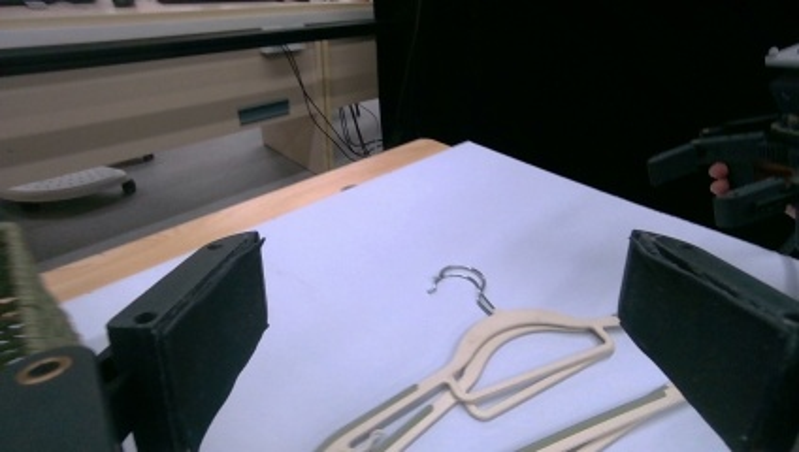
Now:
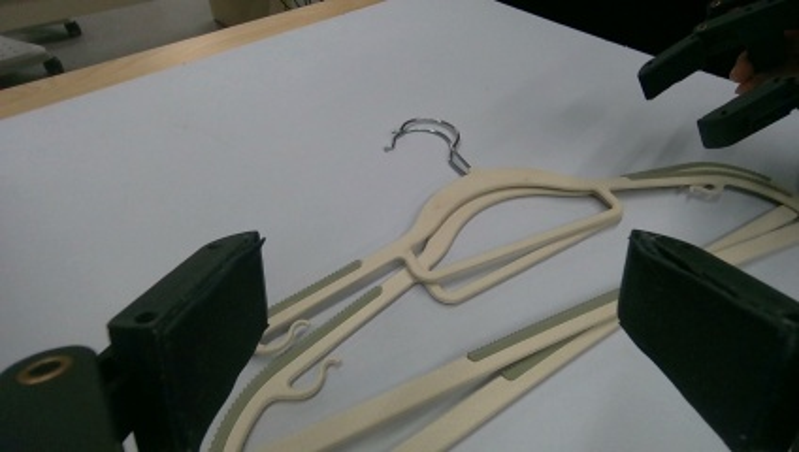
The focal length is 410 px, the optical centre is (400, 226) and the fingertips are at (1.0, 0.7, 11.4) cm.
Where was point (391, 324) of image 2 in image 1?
[441, 435]
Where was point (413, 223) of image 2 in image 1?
[453, 354]
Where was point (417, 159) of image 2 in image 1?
[453, 300]
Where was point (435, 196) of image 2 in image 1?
[469, 332]
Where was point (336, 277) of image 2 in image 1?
[400, 397]
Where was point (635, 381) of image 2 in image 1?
out of view
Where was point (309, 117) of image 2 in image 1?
[370, 264]
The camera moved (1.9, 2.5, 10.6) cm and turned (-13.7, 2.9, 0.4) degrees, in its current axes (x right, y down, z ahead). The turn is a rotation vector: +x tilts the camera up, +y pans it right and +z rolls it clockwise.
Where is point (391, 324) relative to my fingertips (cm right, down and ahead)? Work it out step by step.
In image 1: (441, 435)
Lens distortion: small
With the camera's turn undone = (441, 435) rotated by (13.7, -2.9, -0.4) degrees = (418, 322)
Shift in x = 418 - 391 = 27 px
Pixels from centre = 418 - 400 = 18 px
Depth = (focal length * move right - pixels from centre * move ahead) / shift = (410 * 1.9 - 18 * 10.6) / 27 = (779 - 190.8) / 27 = 588.2 / 27 = 21.8 cm
Right of the camera = (x - centre x) * depth / focal length = (391 - 400) * 21.8 / 410 = -0.5 cm
Down from the camera = (y - centre y) * depth / focal length = (324 - 226) * 21.8 / 410 = 5.2 cm
From the fingertips = (right, down, depth) - fingertips = (-0.5, 5.2, 21.8) - (1.0, 0.7, 11.4) = (-1.5, 4.5, 10.4) cm
Between the fingers? no
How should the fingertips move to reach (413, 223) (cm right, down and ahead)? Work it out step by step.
In image 1: (453, 354)
Lens distortion: small, but there's too little parallax to triangulate reliably
Depth: about 26.2 cm
Right of the camera = (x - centre x) * depth / focal length = (413 - 400) * 26.2 / 410 = 0.8 cm
Down from the camera = (y - centre y) * depth / focal length = (223 - 226) * 26.2 / 410 = -0.2 cm
From the fingertips = (right, down, depth) - fingertips = (0.8, -0.2, 26.2) - (1.0, 0.7, 11.4) = (-0.2, -0.9, 14.8) cm
Between the fingers? no
